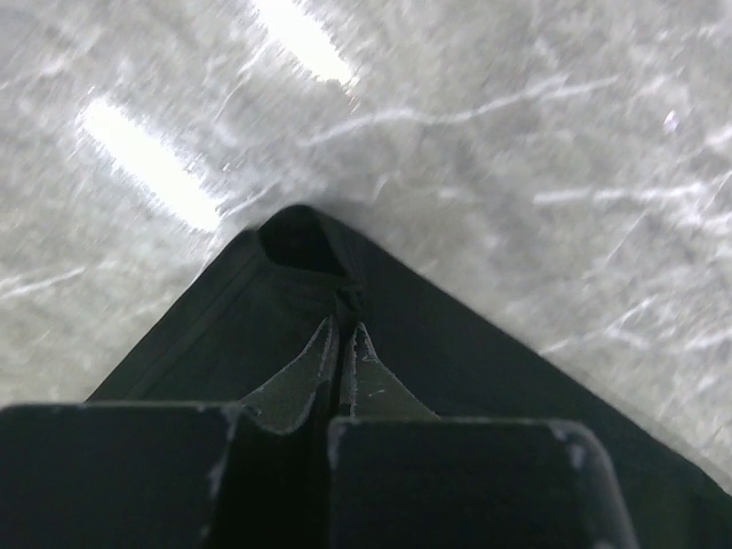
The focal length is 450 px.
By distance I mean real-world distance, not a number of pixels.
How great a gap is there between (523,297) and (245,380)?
13.7 centimetres

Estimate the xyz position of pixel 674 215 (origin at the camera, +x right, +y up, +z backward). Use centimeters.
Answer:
(14.6, 2.9, -20.8)

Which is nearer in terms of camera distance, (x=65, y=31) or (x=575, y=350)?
(x=65, y=31)

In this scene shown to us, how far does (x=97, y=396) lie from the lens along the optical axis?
0.204 m

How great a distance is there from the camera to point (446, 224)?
0.196 meters

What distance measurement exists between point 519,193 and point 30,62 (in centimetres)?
19.4

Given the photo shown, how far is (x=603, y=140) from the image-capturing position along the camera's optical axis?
0.628 feet

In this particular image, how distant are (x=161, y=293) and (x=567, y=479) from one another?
19.0 cm

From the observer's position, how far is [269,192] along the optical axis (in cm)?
18.2

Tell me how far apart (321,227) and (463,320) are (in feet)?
0.268

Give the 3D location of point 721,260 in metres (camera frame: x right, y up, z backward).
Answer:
(0.177, 0.009, -0.220)

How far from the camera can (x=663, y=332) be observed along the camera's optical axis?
9.10 inches

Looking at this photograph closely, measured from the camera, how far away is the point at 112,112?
0.165 meters

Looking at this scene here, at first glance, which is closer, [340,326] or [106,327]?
[340,326]

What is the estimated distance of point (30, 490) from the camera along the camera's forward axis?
1.18 inches

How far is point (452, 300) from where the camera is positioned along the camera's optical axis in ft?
0.689

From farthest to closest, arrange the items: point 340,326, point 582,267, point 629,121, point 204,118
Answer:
point 582,267
point 629,121
point 204,118
point 340,326

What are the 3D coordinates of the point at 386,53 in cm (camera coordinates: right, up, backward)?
(0.8, 8.5, -16.9)

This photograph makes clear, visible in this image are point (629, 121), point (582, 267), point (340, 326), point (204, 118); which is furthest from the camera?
point (582, 267)

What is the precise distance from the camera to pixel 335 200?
187mm

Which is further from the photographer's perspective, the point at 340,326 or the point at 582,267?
the point at 582,267

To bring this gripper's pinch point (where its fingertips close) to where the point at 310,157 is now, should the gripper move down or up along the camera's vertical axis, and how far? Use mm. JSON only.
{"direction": "up", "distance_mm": 66}

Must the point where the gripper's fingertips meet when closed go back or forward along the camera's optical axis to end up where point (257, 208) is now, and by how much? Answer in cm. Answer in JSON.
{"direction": "forward", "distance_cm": 3.5}

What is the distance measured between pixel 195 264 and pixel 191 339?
0.035 meters

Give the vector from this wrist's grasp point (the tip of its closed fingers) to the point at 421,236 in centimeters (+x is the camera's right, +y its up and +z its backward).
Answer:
(3.1, 3.6, -4.7)

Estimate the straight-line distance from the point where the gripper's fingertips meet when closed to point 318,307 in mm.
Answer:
54

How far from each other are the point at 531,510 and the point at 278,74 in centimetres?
17.2
